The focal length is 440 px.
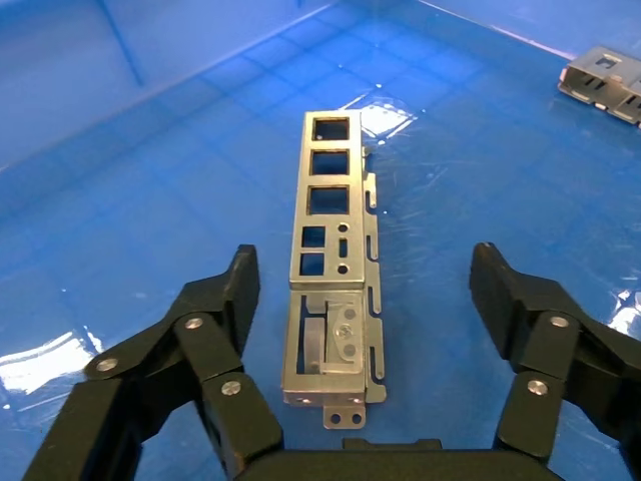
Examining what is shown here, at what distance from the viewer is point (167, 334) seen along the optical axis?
11.5 cm

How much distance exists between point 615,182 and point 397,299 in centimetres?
11.8

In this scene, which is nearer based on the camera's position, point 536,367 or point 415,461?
point 415,461

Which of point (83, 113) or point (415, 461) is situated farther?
point (83, 113)

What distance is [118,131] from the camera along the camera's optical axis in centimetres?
24.3

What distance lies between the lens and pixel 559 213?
0.186 meters

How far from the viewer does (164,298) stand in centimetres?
18.2

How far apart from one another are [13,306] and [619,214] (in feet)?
0.858

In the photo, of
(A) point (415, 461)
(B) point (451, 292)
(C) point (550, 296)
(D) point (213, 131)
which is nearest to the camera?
(A) point (415, 461)

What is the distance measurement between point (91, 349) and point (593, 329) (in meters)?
0.172

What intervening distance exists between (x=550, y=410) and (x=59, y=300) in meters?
0.186

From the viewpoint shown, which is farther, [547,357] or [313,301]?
[313,301]

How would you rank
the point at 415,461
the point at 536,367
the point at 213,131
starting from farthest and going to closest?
the point at 213,131 → the point at 536,367 → the point at 415,461

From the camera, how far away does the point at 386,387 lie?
0.502 feet

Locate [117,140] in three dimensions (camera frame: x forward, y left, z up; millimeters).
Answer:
(239, 109, 54)

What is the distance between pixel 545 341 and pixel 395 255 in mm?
85

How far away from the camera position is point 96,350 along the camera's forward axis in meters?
0.171

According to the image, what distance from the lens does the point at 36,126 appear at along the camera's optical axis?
0.232m

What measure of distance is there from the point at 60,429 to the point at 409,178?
0.542ft

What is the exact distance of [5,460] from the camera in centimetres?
15.1

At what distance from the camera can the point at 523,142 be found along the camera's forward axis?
0.212 meters

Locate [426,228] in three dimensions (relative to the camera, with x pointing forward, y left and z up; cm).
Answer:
(18.9, -4.6, 0.5)

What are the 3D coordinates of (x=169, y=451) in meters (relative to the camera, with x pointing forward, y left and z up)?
(0.149, 0.051, -0.072)
